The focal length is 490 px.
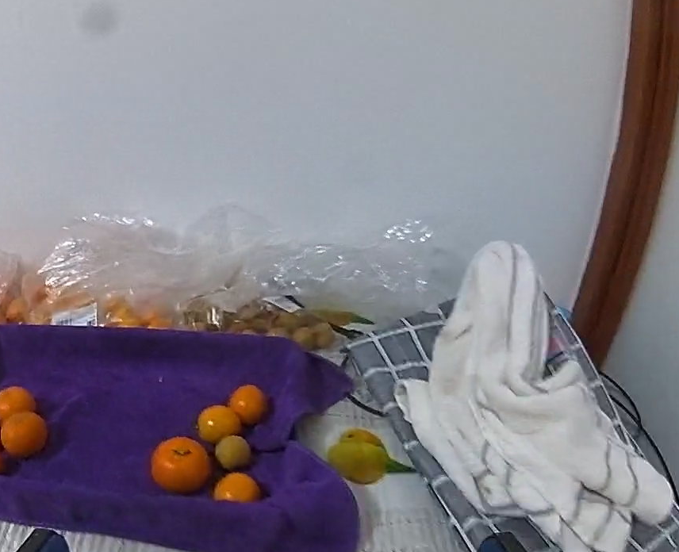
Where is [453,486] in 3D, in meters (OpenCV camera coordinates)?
(0.087, 0.149, 0.328)

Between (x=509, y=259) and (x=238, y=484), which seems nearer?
(x=238, y=484)

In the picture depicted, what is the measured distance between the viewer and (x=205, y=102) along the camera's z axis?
50.4cm

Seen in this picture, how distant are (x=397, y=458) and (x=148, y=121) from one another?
0.435m

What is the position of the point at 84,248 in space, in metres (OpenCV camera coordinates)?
(-0.274, -0.041, 0.485)

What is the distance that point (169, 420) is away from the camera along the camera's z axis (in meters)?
0.383

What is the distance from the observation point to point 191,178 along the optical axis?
1.752ft

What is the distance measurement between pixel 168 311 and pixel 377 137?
29.9cm

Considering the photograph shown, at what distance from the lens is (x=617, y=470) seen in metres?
0.311

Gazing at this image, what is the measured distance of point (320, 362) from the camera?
463 mm

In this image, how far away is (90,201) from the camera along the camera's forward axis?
0.526 m

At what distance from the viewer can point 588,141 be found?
559 millimetres

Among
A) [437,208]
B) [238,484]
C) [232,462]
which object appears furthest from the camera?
[437,208]

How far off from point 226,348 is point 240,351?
0.014 metres

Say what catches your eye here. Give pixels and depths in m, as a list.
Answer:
- grey checked cloth [388, 355]: 0.453 m
- purple towel-lined tray [121, 404]: 0.392 m

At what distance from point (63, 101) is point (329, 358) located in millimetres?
424

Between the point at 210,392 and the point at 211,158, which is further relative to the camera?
the point at 211,158

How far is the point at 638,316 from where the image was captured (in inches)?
22.06
